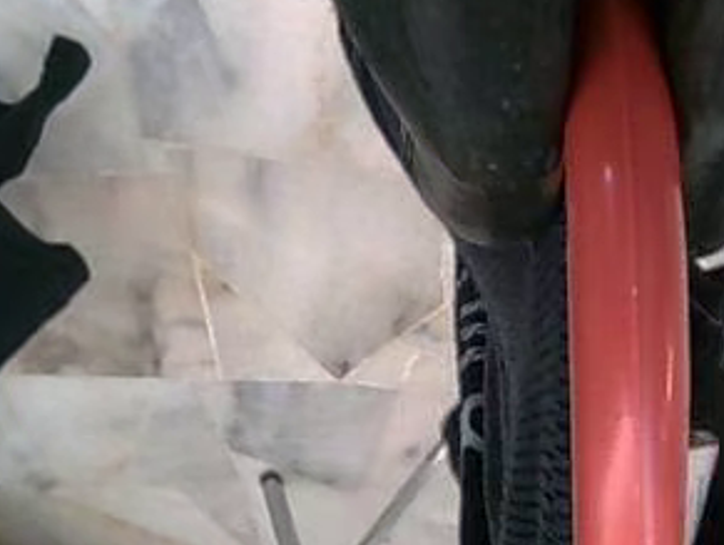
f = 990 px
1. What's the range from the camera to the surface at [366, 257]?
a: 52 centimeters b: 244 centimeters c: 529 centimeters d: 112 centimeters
d
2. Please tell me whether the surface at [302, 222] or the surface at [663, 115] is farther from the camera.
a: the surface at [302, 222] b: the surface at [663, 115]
a
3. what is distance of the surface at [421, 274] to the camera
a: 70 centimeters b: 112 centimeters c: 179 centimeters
b
